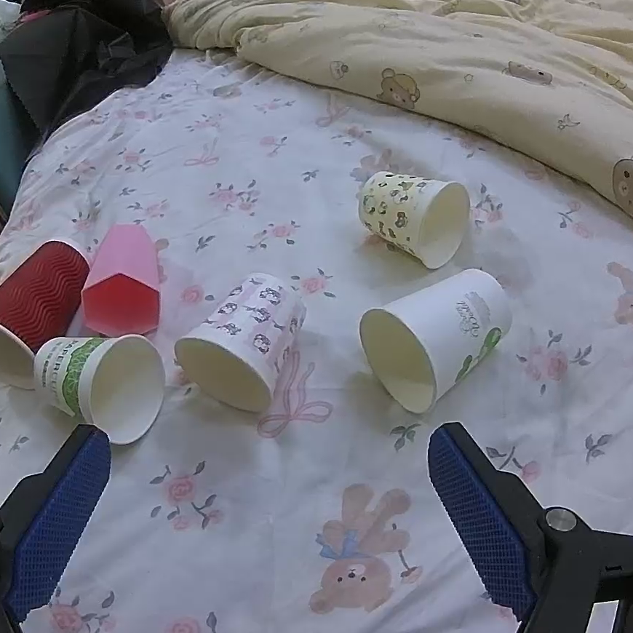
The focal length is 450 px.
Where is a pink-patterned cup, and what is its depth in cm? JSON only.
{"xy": [232, 353], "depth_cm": 25.3}
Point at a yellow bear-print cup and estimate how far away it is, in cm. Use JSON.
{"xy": [422, 216], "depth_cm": 29.9}
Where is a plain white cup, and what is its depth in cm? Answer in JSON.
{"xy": [430, 337], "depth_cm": 22.5}
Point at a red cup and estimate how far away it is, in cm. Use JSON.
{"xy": [33, 305], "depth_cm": 32.8}
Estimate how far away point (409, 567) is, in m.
0.20
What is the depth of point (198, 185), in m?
0.48
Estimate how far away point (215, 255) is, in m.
0.40
